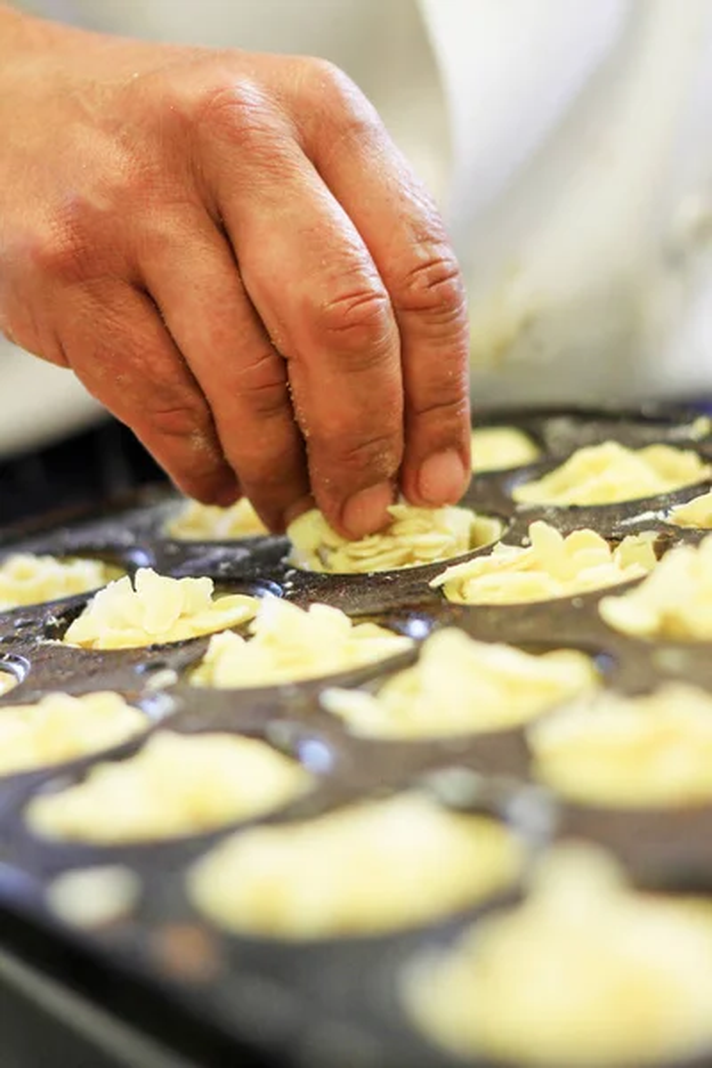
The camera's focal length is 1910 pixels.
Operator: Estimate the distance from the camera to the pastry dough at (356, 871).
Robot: 29.1 centimeters
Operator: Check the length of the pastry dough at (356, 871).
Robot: 5.1 centimeters
